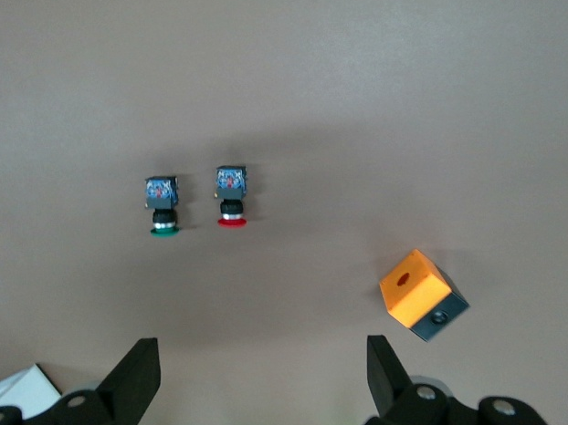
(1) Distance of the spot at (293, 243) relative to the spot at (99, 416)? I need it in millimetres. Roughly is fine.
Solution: 399
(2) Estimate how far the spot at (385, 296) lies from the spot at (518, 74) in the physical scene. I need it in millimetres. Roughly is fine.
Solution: 306
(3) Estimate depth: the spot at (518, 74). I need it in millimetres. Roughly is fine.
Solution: 398
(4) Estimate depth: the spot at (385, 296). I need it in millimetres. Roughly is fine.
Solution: 456
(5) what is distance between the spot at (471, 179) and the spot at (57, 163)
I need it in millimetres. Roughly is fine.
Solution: 552
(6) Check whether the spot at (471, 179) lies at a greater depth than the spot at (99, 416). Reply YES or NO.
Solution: YES
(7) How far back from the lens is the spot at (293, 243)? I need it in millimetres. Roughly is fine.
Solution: 490
